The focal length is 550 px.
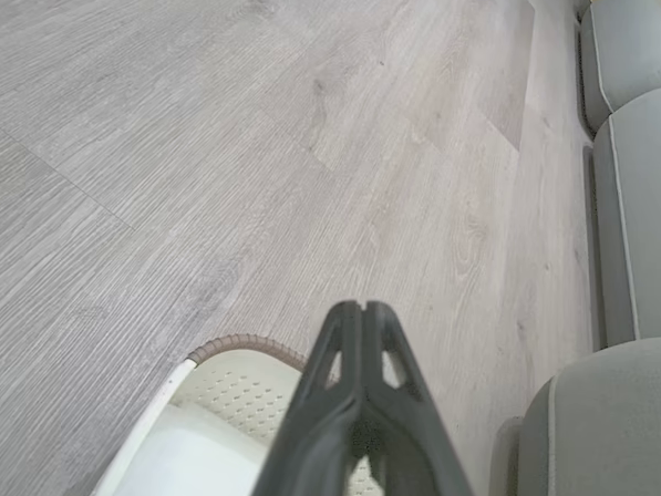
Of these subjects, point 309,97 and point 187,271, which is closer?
point 187,271

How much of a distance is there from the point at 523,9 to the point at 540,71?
1.444 ft

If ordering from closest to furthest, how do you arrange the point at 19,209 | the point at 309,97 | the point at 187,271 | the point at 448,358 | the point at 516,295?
the point at 19,209 → the point at 187,271 → the point at 448,358 → the point at 309,97 → the point at 516,295

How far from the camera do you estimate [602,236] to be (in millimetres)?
1341

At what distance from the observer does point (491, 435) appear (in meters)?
0.79

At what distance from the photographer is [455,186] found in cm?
109.0

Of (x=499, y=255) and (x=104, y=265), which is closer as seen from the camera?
(x=104, y=265)

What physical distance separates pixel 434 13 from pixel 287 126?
86.9 cm

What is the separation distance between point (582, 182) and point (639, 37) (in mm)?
750

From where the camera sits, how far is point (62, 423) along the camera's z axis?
47.3cm

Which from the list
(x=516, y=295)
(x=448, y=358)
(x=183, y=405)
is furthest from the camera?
(x=516, y=295)

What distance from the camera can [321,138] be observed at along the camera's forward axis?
889 millimetres

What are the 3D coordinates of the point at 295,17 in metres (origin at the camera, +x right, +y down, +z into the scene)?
(-0.067, -0.433, 1.017)

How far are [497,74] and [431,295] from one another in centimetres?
97.6

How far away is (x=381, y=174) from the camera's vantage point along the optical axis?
0.95 m

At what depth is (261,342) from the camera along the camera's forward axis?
43.9 centimetres

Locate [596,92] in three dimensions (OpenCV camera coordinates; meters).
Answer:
(0.944, -0.559, 1.850)

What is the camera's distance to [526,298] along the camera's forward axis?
3.440 feet

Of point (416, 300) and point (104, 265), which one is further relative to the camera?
point (416, 300)

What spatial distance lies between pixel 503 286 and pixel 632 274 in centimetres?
34.9

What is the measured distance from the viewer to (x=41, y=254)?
21.02 inches

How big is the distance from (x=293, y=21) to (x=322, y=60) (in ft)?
0.30

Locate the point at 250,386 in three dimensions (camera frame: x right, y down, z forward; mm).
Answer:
(-68, 117, 464)
